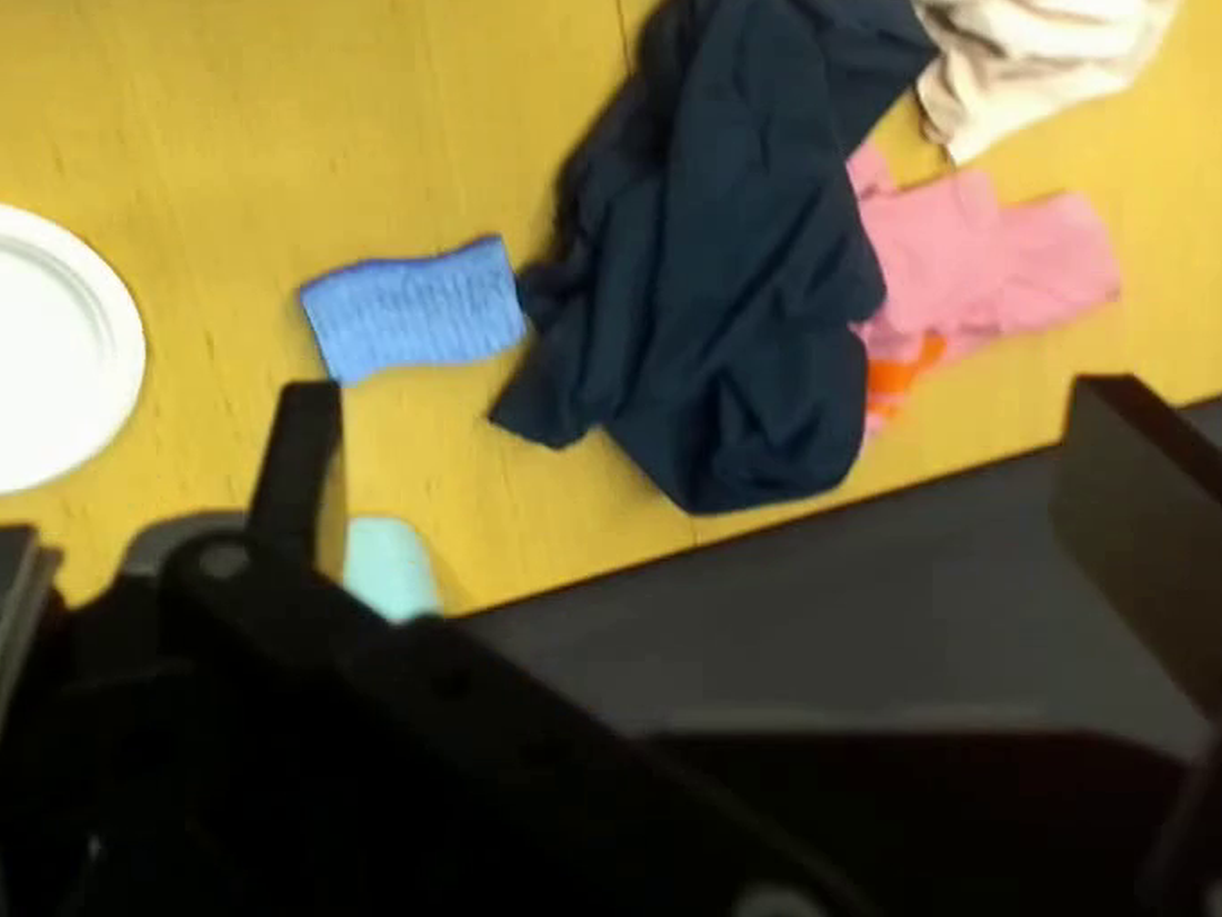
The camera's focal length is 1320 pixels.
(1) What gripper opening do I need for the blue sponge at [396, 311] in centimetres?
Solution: roughly 5.7 cm
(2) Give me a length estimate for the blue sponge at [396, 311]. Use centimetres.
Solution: roughly 10.5 cm
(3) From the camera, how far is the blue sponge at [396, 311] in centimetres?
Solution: roughly 68.4 cm
